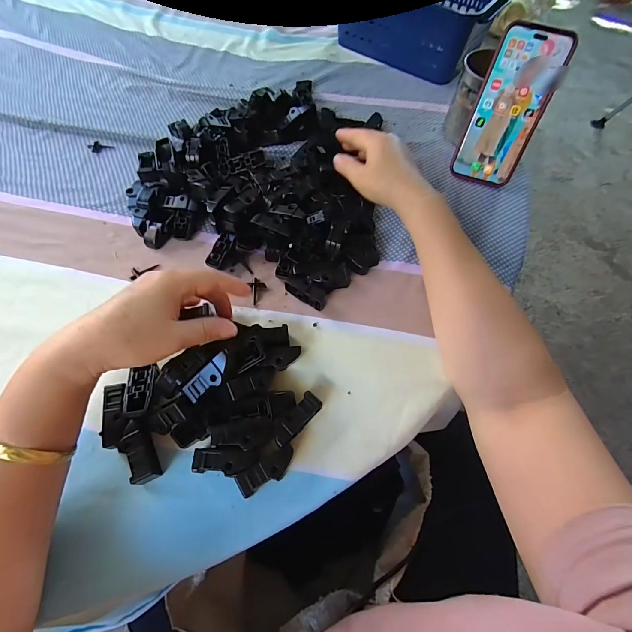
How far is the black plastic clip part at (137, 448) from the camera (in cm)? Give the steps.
Opposite edges: (129, 421), (150, 481)
Real span parallel to the image plane ≈ 5.0 cm
Span in the image = sqrt((150 - 129)^2 + (481 - 421)^2) = 64 px
Focal length ≈ 340 px
Distance from the camera = focal length * real span / span in the image = 340 * 5.0 / 64 = 26.6 cm
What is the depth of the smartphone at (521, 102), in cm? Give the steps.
Opposite edges: (545, 25), (480, 182)
Real span parallel to the image plane ≈ 20.1 cm
Span in the image = sqrt((545 - 480)^2 + (182 - 25)^2) = 170 px
Distance from the camera = focal length * real span / span in the image = 340 * 20.1 / 170 = 40.2 cm
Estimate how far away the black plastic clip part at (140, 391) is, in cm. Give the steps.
Opposite edges: (146, 365), (130, 418)
Real span parallel to the image plane ≈ 4.6 cm
Span in the image = sqrt((146 - 130)^2 + (418 - 365)^2) = 55 px
Distance from the camera = focal length * real span / span in the image = 340 * 4.6 / 55 = 28.4 cm
